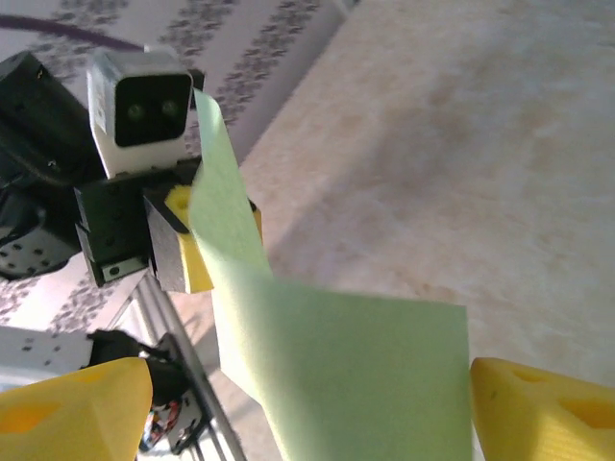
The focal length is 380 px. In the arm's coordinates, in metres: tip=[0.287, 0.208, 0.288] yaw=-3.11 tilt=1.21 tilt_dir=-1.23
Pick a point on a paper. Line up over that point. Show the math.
Paper: pixel (357, 376)
Spot straight below the gripper: (310, 377)
Error right in the picture ≈ 0.013 m
Error up in the picture ≈ -0.001 m
Picture right, in the arm's axes = (cos(yaw), sin(yaw)) = (cos(-3.11), sin(-3.11)) = (-1.000, -0.032)
Picture up, in the arm's axes = (-sin(yaw), cos(yaw)) = (0.032, -1.000)
Move = error right * picture right + error up * picture up = 0.013 * (-1.000, -0.032) + (-0.001) * (0.032, -1.000) = (-0.013, 0.001) m
New position = tip + move = (0.287, 0.208) + (-0.013, 0.001) = (0.274, 0.209) m
Length of the move = sqrt((-0.013)^2 + 0.001^2) = 0.013 m
Lined up to begin with (within 0.02 m)? 0.013 < 0.02, so yes
